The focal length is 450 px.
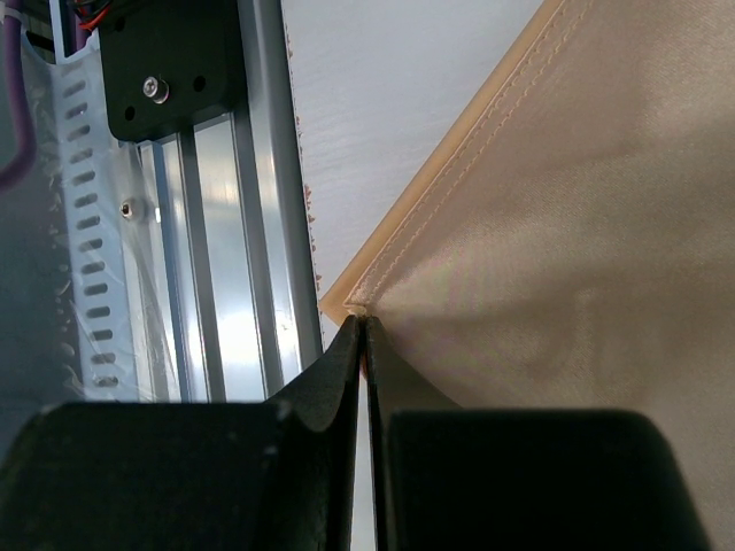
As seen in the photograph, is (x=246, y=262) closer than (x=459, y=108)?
No

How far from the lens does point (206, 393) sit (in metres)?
0.187

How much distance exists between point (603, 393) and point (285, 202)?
0.404ft

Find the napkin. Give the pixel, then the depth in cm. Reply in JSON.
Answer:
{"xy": [574, 230], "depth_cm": 12.9}

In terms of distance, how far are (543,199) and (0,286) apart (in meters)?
0.281

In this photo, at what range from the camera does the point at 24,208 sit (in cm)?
23.6

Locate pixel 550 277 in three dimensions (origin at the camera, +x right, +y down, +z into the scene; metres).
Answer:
(0.053, 0.001, 0.132)

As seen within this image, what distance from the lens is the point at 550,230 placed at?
131 millimetres

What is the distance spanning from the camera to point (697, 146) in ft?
0.378

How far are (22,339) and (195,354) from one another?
0.123 m

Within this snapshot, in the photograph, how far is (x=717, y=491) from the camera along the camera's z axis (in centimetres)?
11.4

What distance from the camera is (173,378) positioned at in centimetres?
19.3

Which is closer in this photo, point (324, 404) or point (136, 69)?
point (324, 404)

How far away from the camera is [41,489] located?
0.098ft

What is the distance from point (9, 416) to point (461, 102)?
0.280 m

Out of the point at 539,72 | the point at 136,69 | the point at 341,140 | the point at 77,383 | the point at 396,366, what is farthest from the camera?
the point at 77,383

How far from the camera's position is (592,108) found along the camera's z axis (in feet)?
0.413

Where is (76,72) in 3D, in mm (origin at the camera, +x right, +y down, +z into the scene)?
(-143, -99, 217)
